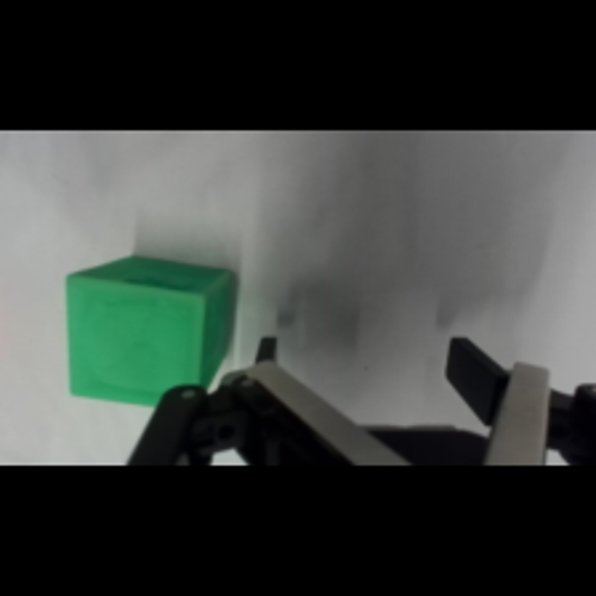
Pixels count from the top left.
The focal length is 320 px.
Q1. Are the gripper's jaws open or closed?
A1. The gripper's jaws are open.

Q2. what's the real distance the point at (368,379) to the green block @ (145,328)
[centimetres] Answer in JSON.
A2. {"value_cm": 12.2}

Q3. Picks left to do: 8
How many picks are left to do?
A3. There are 8 picks left to do.

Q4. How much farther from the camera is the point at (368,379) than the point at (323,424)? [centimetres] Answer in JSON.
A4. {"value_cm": 10.4}

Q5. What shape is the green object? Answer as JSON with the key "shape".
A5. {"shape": "cube"}

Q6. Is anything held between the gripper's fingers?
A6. No, there is nothing between the gripper's fingers.

